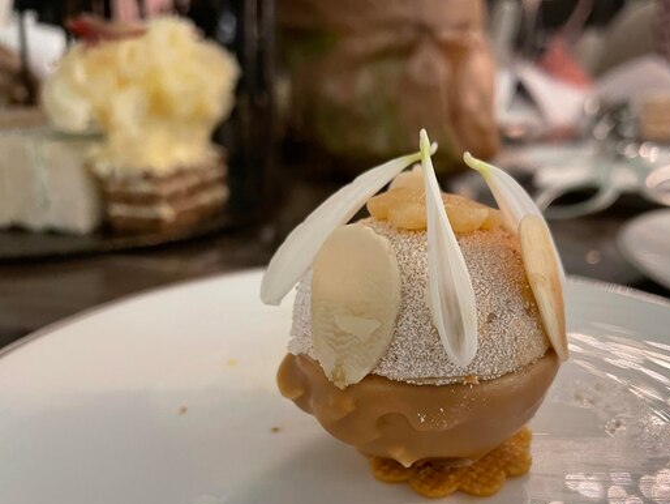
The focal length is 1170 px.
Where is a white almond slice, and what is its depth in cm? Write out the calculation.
Location: (353, 302)
Opposite edges: (344, 387), (360, 225)
Apparent size = sqrt((360 - 344)^2 + (387 - 225)^2) = 163 px
Real size: about 2.4 cm
Depth = focal length * real size / apparent size = 1170 * 2.4 / 163 = 17.2 cm
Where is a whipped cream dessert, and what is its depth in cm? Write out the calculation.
Location: (421, 317)
Opposite edges: (408, 158), (434, 495)
Apparent size = sqrt((434 - 408)^2 + (495 - 158)^2) = 338 px
Real size: about 5.0 cm
Depth = focal length * real size / apparent size = 1170 * 5.0 / 338 = 17.3 cm
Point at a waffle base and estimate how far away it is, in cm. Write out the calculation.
Location: (460, 475)
Opposite edges: (374, 477), (531, 461)
Apparent size = sqrt((531 - 374)^2 + (477 - 461)^2) = 158 px
Real size: about 2.4 cm
Depth = focal length * real size / apparent size = 1170 * 2.4 / 158 = 17.8 cm
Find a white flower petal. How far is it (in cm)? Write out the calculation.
Location: (446, 274)
Opposite edges: (422, 131), (464, 366)
Apparent size = sqrt((464 - 422)^2 + (366 - 131)^2) = 239 px
Real size: about 3.4 cm
Depth = focal length * real size / apparent size = 1170 * 3.4 / 239 = 16.6 cm
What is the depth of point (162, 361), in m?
0.205
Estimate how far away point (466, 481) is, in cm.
17.7
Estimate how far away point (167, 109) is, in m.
0.297
